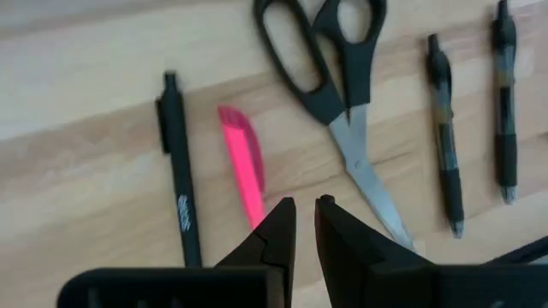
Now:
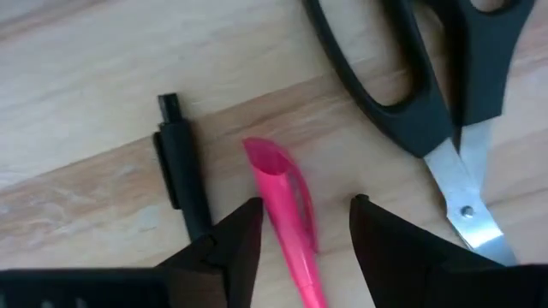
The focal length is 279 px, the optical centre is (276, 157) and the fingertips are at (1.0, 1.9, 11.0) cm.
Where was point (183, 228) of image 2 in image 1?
[168, 172]
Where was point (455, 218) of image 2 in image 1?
[353, 172]
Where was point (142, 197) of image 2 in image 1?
[139, 146]
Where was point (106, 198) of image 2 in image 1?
[110, 147]
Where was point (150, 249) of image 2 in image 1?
[140, 189]
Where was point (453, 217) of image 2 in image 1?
[351, 171]
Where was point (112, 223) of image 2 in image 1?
[112, 167]
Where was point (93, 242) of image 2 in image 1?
[94, 182]
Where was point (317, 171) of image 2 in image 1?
[265, 133]
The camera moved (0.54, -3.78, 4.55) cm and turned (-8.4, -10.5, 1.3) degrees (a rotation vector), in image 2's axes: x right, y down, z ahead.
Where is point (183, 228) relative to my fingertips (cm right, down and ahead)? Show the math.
In image 1: (168, 172)
Lens distortion: small
Corrected for the turn = (168, 172) rotated by (8.4, 10.5, -1.3) degrees = (223, 133)
Parallax in y = 133 - 228 = -95 px
Pixels from centre = 133 - 157 = -24 px
Depth = (focal length × move down - pixels from centre × move ahead) / parallax = (279 × (-3.78) - (-24) × 4.55) / (-95) = (-1054.62 - (-109.2)) / (-95) = -945.42 / (-95) = 10.0 cm
Right of the camera = (x - centre x) × depth / focal length = (183 - 276) × 10.0 / 279 = -3.3 cm
Down from the camera = (y - centre y) × depth / focal length = (228 - 157) × 10.0 / 279 = 2.5 cm
From the fingertips = (right, down, depth) - fingertips = (-3.3, 2.5, 10.0) - (1.0, 1.9, 11.0) = (-4.3, 0.6, -1.0) cm
Would the fingertips close on that exact spot? maybe
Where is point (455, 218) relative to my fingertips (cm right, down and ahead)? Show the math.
In image 1: (353, 172)
Lens distortion: small
Corrected for the turn = (353, 172) rotated by (8.4, 10.5, -1.3) degrees = (412, 128)
Parallax in y = 128 - 218 = -90 px
Pixels from centre = 128 - 157 = -29 px
Depth = (focal length × move down - pixels from centre × move ahead) / parallax = (279 × (-3.78) - (-29) × 4.55) / (-90) = (-1054.62 - (-131.95)) / (-90) = -922.67 / (-90) = 10.3 cm
Right of the camera ≈ 6.8 cm
Down from the camera ≈ 2.3 cm
From the fingertips = (right, down, depth) - fingertips = (6.8, 2.3, 10.3) - (1.0, 1.9, 11.0) = (5.8, 0.4, -0.7) cm
Would the fingertips close on that exact spot? no
